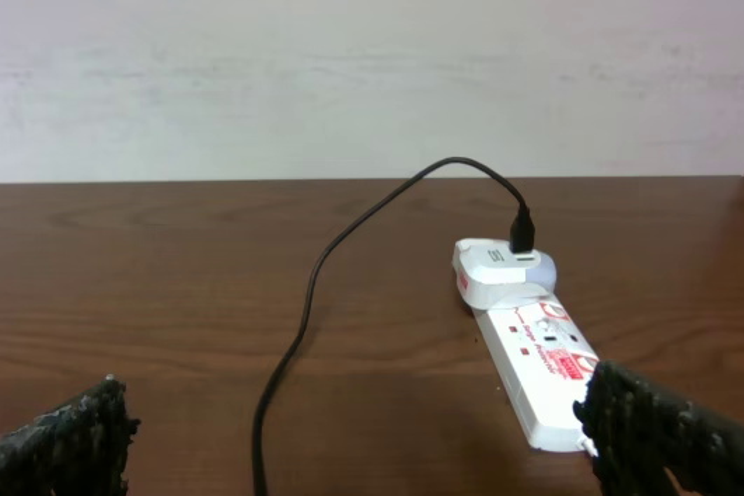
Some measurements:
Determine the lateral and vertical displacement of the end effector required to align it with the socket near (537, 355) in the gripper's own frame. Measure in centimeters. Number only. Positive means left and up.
(-12.6, -11.4)
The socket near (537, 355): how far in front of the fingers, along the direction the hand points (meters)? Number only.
0.170
